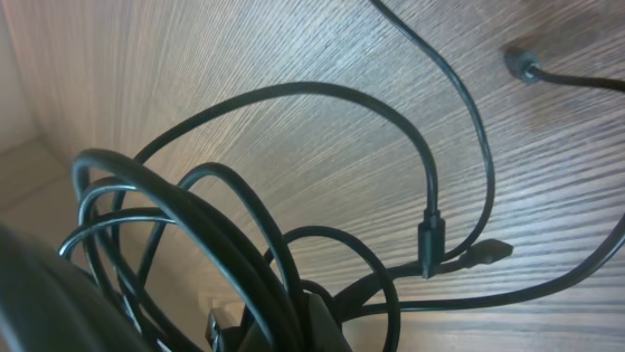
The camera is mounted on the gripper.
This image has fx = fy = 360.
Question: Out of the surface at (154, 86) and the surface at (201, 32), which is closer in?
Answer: The surface at (201, 32).

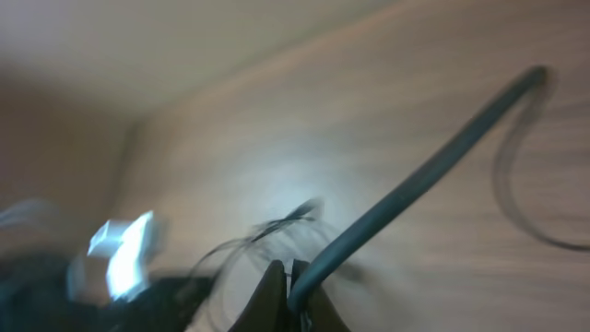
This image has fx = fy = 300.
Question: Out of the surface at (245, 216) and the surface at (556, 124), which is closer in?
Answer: The surface at (556, 124).

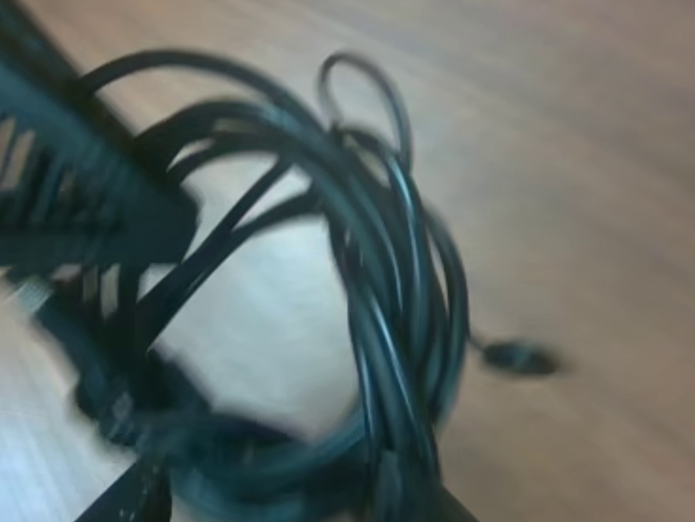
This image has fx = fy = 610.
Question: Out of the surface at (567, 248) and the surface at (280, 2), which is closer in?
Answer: The surface at (567, 248).

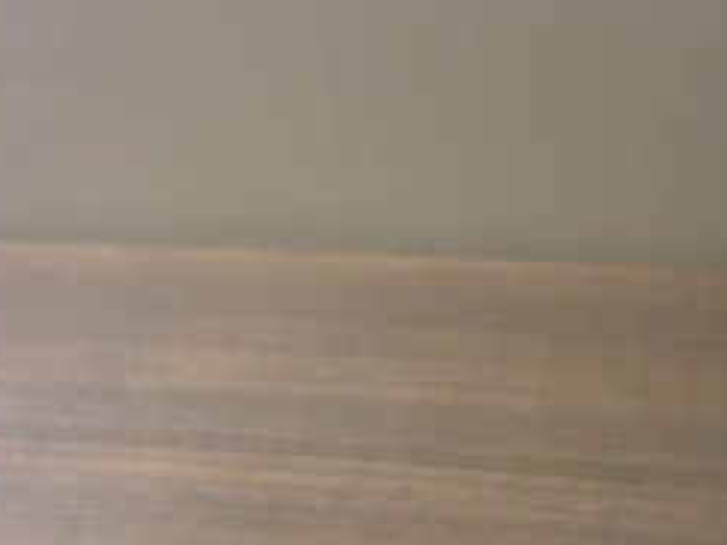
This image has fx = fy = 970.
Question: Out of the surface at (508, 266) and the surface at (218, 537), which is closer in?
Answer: The surface at (218, 537).

